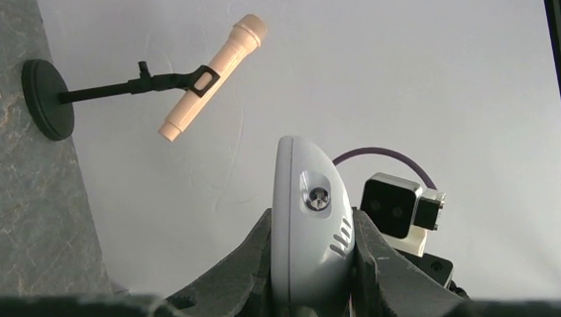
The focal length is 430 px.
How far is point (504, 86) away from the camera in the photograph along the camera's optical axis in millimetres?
821

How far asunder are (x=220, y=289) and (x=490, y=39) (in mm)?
891

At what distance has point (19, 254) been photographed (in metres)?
0.487

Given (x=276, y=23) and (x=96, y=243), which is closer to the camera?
(x=96, y=243)

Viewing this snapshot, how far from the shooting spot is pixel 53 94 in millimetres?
630

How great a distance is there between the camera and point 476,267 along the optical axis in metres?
0.834

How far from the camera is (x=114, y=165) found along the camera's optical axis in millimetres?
770

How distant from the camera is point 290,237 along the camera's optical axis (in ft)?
0.319

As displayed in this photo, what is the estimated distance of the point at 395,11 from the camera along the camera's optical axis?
801 millimetres

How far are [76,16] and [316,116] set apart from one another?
1.455ft

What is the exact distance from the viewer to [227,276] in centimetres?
8.9

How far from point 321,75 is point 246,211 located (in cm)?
28.8

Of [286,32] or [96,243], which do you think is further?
[286,32]

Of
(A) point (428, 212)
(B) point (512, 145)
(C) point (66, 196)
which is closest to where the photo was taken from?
(A) point (428, 212)

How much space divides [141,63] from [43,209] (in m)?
0.241

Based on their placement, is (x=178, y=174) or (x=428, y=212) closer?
(x=428, y=212)

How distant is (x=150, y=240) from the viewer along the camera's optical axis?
781 mm

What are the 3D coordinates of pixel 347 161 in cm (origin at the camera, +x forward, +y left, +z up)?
(81.0, -13.0, -0.7)

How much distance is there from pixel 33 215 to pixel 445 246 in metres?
0.697

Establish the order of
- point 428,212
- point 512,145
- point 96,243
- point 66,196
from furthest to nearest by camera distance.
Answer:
point 512,145 → point 96,243 → point 66,196 → point 428,212

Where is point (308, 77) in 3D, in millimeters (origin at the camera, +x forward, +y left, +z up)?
(793, -55, 150)

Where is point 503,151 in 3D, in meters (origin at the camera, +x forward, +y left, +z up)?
(0.826, -0.454, 0.015)

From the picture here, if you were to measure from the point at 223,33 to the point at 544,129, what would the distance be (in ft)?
2.194
